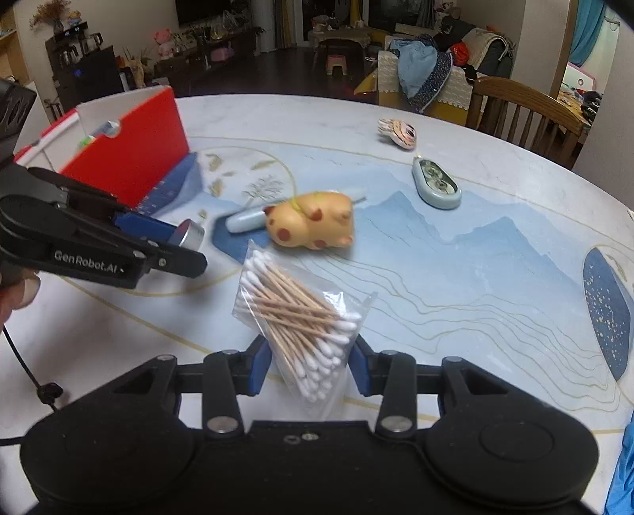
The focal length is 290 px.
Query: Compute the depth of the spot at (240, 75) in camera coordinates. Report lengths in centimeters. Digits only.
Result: 280
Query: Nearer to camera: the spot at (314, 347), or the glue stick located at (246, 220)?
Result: spot at (314, 347)
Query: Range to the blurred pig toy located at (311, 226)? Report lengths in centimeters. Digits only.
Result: 23
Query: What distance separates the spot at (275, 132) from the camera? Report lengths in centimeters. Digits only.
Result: 40
